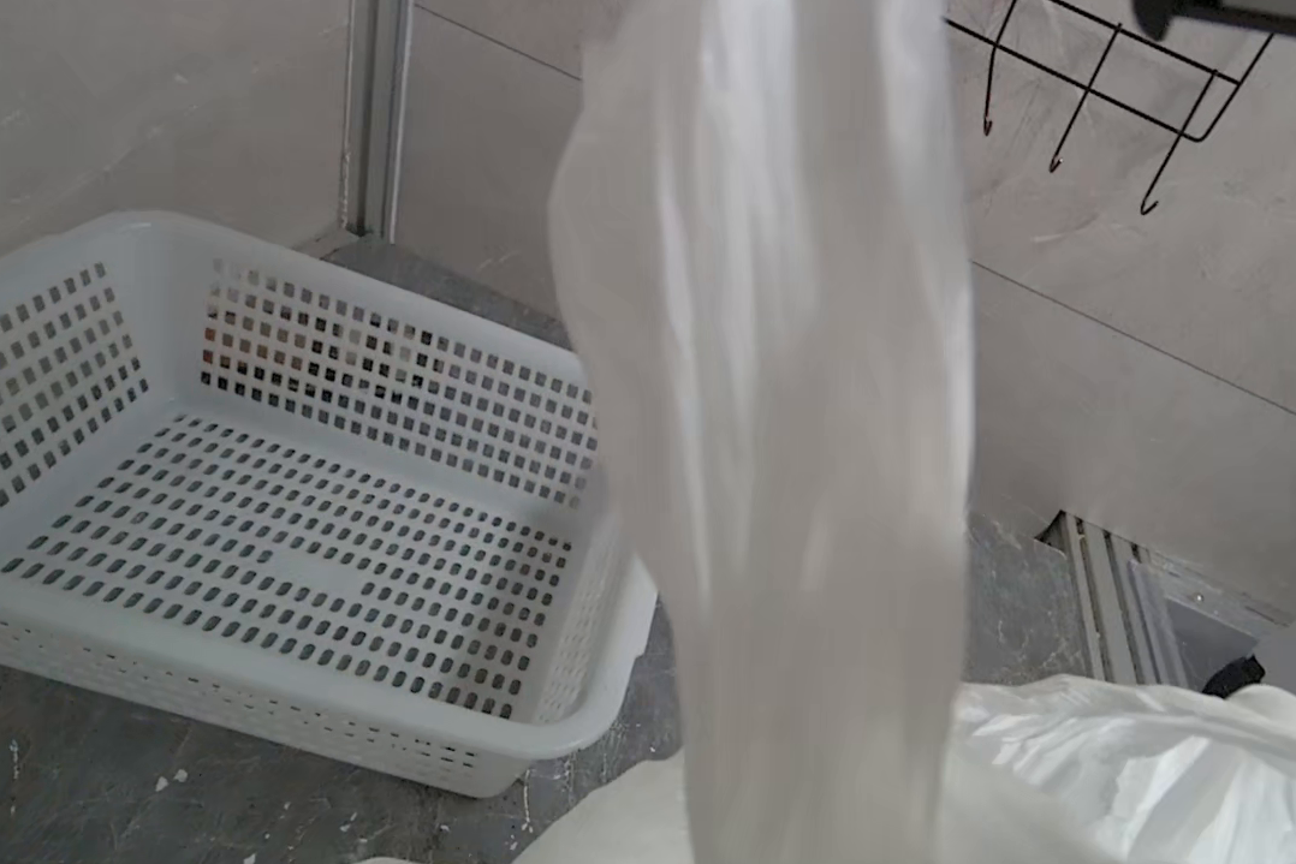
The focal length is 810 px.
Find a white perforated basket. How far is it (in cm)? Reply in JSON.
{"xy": [178, 470], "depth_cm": 47.7}
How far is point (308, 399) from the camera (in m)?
0.51
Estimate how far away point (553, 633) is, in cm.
47.8
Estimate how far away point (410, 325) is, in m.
0.50
